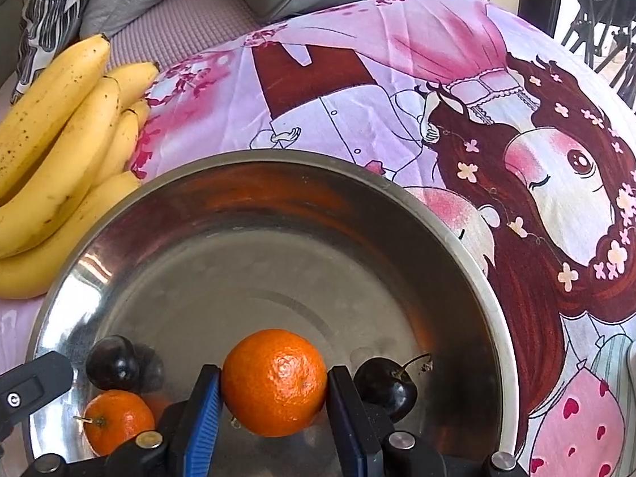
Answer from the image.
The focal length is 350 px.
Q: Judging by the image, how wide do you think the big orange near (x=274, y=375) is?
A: around 3.5 centimeters
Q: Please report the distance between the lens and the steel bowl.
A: around 18.4 centimeters
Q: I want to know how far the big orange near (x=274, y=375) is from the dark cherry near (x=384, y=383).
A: around 4.5 centimeters
